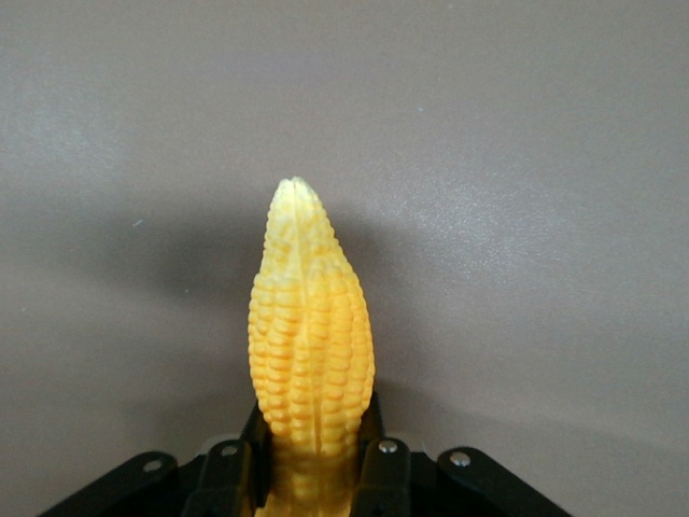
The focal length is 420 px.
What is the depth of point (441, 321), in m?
0.16
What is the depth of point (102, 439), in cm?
17.0
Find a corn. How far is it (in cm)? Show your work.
Position in the image: (312, 366)
Edge pixels: (249, 347), (371, 347)
Size in pixels = 371 - 249 = 122 px
True size: about 3.9 cm
Distance = focal length * true size / size in pixels = 420 * 3.9 / 122 = 13.4 cm
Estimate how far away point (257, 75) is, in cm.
15.8
